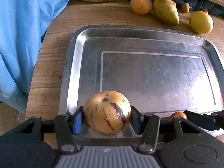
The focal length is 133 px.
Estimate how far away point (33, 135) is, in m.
0.066
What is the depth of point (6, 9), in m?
0.143
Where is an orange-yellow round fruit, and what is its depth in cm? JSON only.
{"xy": [141, 5], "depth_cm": 24.2}
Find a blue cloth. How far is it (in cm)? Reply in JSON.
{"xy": [7, 15], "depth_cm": 14.9}
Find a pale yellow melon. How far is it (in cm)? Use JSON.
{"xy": [107, 111], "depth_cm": 11.7}
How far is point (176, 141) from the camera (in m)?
0.062
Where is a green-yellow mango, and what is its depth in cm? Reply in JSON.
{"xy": [165, 11], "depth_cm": 22.6}
